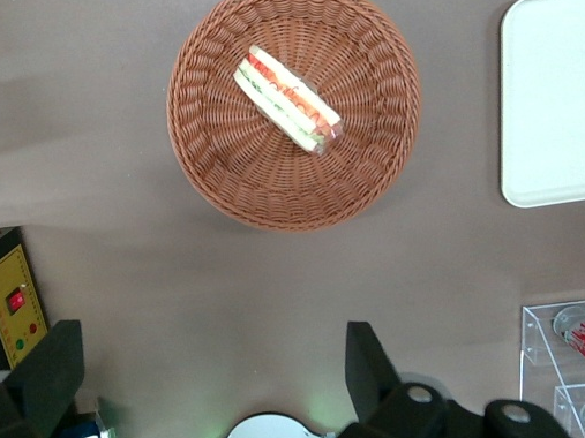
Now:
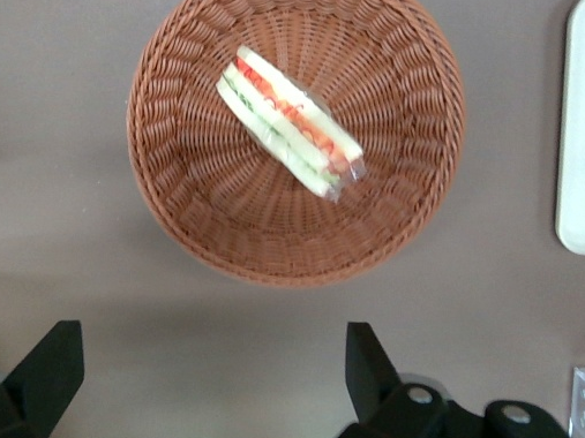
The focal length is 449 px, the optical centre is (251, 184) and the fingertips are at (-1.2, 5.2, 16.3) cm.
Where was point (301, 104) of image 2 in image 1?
[296, 86]
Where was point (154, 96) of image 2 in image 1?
[186, 83]
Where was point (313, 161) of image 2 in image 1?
[304, 126]
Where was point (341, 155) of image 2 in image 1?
[325, 121]
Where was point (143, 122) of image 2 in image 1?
[179, 103]
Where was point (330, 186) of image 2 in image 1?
[317, 144]
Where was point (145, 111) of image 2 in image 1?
[181, 94]
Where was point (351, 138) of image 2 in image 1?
[332, 110]
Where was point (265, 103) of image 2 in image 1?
[270, 86]
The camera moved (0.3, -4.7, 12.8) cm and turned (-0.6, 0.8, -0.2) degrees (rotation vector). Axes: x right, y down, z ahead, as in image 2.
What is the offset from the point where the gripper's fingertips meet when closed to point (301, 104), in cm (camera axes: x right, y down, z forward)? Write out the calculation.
Same point in image 1: (296, 86)
Lens distortion: small
Corrected for the turn = (296, 86) rotated by (0.6, -0.8, 0.2) degrees = (290, 81)
Parallax in y = 81 - 104 = -23 px
Pixels from centre = 81 - 184 = -103 px
Depth = (focal length × move down - pixels from centre × move ahead) / parallax = (449 × (-4.7) - (-103) × 12.8) / (-23) = (-2110.3 - (-1318.4)) / (-23) = -791.9 / (-23) = 34.4 cm
Right of the camera = (x - centre x) × depth / focal length = (301 - 251) × 34.4 / 449 = 3.8 cm
Down from the camera = (y - centre y) × depth / focal length = (104 - 184) × 34.4 / 449 = -6.1 cm
Offset = (right, down, depth) - fingertips = (3.8, -6.1, 34.4) - (-1.2, 5.2, 16.3) = (5.0, -11.3, 18.1) cm
Would closing now pinch that exact spot? no
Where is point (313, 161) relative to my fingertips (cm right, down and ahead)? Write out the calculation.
Same point in image 1: (304, 126)
Lens distortion: small
Corrected for the turn = (304, 126) rotated by (0.6, -0.8, 0.2) degrees = (298, 121)
Parallax in y = 121 - 161 = -40 px
Pixels from centre = 121 - 184 = -63 px
Depth = (focal length × move down - pixels from centre × move ahead) / parallax = (449 × (-4.7) - (-63) × 12.8) / (-40) = (-2110.3 - (-806.4)) / (-40) = -1303.9 / (-40) = 32.6 cm
Right of the camera = (x - centre x) × depth / focal length = (313 - 251) × 32.6 / 449 = 4.5 cm
Down from the camera = (y - centre y) × depth / focal length = (161 - 184) × 32.6 / 449 = -1.7 cm
Offset = (right, down, depth) - fingertips = (4.5, -1.7, 32.6) - (-1.2, 5.2, 16.3) = (5.7, -6.9, 16.3) cm
Would closing now pinch that exact spot? no
